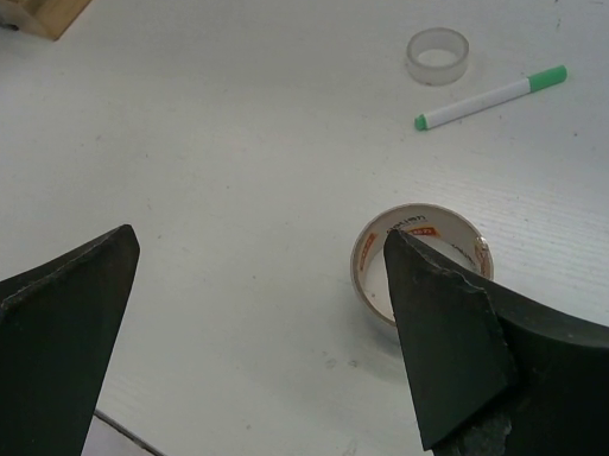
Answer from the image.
- fingertips to the smooth green cap at (544, 80) (cm): 32.1
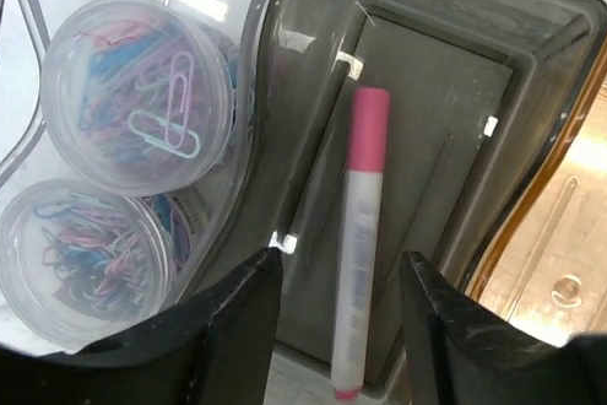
- fingertips to the pink-capped marker at (372, 101) (cm): 5.8
